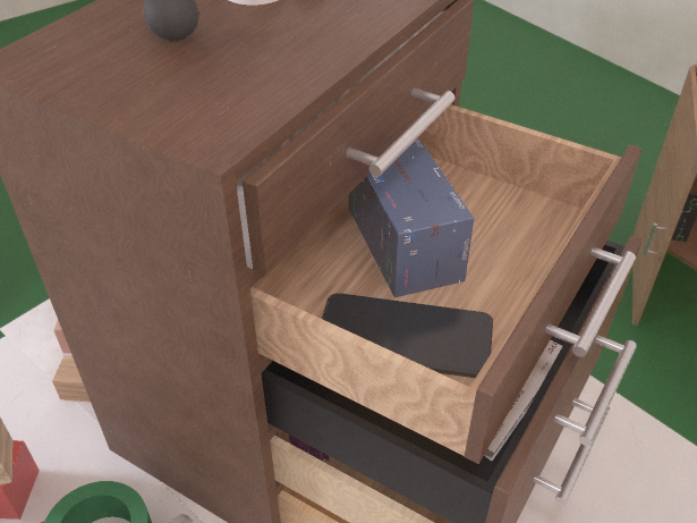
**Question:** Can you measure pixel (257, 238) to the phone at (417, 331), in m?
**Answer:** 0.175

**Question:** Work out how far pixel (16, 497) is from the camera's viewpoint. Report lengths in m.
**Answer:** 0.847

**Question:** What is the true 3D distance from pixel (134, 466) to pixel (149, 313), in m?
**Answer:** 0.341

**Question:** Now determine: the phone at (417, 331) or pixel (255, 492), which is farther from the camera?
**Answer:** pixel (255, 492)

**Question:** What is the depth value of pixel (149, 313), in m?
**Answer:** 0.649

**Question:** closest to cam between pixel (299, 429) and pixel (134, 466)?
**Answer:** pixel (299, 429)

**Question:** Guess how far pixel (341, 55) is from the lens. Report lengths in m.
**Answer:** 0.598

